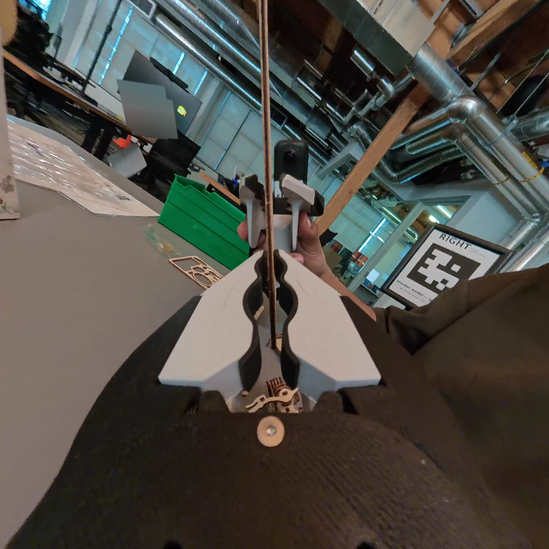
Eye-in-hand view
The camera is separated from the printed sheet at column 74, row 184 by 38 cm.
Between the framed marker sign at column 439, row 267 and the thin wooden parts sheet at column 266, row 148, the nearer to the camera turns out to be the thin wooden parts sheet.
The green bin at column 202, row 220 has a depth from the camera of 47 cm.
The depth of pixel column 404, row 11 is 190 cm.
